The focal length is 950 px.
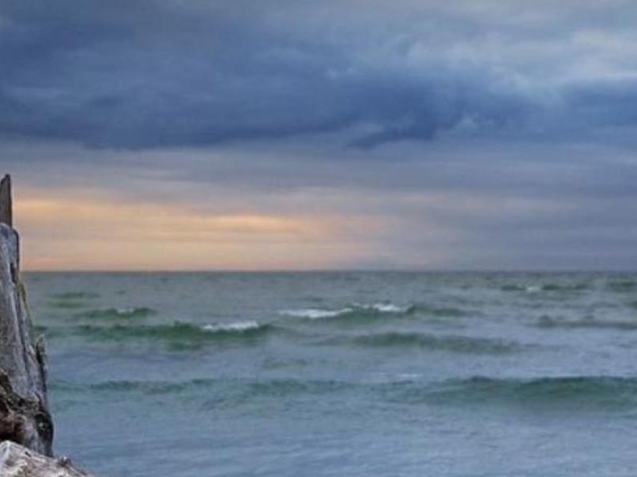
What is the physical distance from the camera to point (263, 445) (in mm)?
12274

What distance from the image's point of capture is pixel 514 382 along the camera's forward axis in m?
19.0

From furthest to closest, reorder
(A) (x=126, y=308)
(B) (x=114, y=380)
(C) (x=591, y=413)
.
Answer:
(A) (x=126, y=308) > (B) (x=114, y=380) > (C) (x=591, y=413)

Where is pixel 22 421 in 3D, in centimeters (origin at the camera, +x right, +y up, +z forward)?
(-135, -84, 420)

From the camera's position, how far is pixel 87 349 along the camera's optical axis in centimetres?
2597

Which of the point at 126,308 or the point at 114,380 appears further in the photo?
the point at 126,308

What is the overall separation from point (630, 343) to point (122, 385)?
15010 millimetres

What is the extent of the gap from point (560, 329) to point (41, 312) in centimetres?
2015

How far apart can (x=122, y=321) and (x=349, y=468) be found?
975 inches

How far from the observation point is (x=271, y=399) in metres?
16.9

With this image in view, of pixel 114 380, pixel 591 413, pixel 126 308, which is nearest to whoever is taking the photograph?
pixel 591 413

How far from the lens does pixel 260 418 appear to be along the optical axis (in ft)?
48.3

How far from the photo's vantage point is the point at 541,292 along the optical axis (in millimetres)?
54530

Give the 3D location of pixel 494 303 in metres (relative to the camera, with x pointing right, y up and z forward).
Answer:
(8.36, -3.20, 45.71)

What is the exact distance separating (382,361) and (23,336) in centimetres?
1907

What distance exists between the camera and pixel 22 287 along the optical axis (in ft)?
14.8

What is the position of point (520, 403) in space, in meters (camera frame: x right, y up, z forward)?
(3.57, -2.95, 16.82)

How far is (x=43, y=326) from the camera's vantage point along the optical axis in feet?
103

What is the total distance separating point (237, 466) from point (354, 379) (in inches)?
362

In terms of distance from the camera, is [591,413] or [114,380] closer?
[591,413]

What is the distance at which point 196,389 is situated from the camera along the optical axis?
711 inches

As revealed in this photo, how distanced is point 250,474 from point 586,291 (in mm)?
47752
